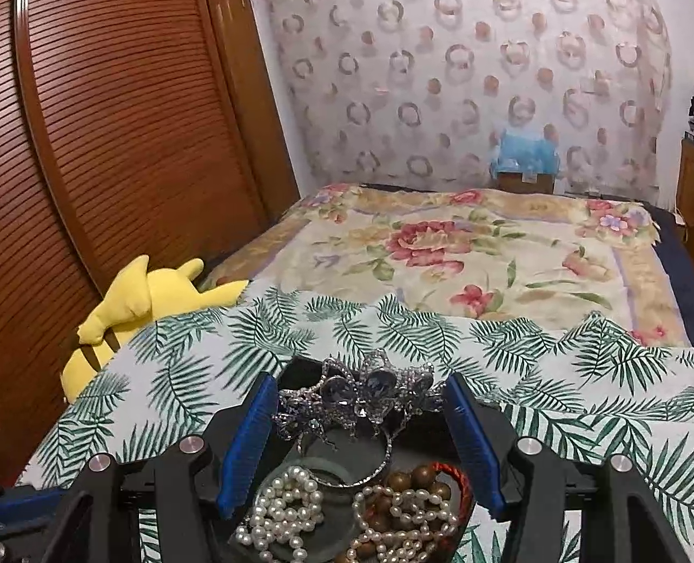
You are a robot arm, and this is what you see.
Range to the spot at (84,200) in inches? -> The spot at (84,200) appears at a camera distance of 26.4 inches.
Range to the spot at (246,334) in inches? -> The spot at (246,334) appears at a camera distance of 21.6 inches.
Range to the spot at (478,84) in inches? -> The spot at (478,84) appears at a camera distance of 57.5 inches.
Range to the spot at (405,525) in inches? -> The spot at (405,525) appears at a camera distance of 5.2 inches.
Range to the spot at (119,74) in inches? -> The spot at (119,74) appears at a camera distance of 26.4 inches.
